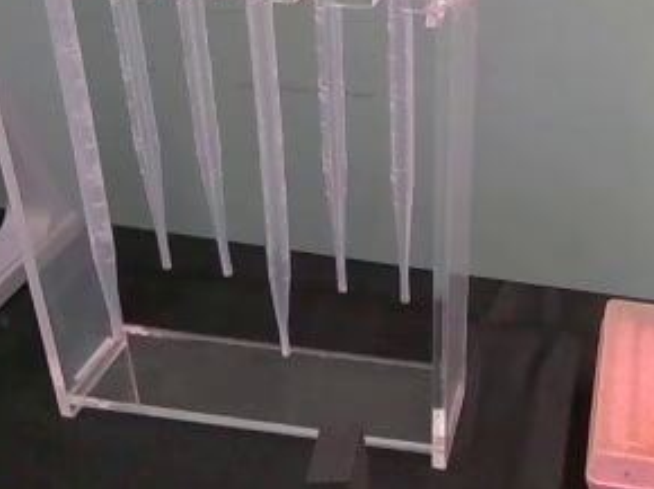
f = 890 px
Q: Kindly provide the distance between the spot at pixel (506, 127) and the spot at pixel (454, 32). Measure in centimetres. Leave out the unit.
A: 46.6
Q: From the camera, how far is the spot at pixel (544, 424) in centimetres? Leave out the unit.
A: 34.8
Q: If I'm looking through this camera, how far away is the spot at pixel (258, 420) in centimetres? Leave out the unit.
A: 36.5
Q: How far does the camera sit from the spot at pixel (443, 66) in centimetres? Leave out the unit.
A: 26.7
